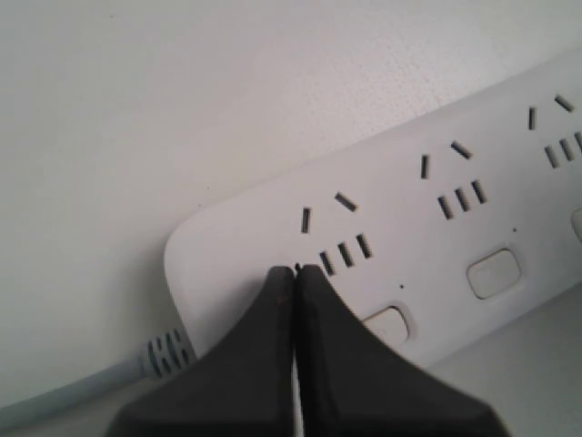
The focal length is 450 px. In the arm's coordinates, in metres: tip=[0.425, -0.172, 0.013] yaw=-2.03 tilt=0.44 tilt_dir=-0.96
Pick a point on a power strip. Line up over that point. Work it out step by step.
Power strip: at (441, 223)
Going straight down, the gripper lands at: (270, 291)
Offset right in the picture ≈ 0.049 m
Offset up in the picture ≈ 0.025 m
Picture right, in the arm's axes = (cos(yaw), sin(yaw)) = (cos(-2.03), sin(-2.03)) = (-0.443, -0.896)
Picture up, in the arm's axes = (-sin(yaw), cos(yaw)) = (0.896, -0.443)
Move = offset right × picture right + offset up × picture up = 0.049 × (-0.443, -0.896) + 0.025 × (0.896, -0.443) = (0.001, -0.055) m
Goal = tip + move = (0.425, -0.172) + (0.001, -0.055) = (0.426, -0.227) m
Distance to move = √(0.001² + (-0.055)²) = 0.055 m
Lined up before the move (within 0.02 m)? 0.055 ≥ 0.02, so no
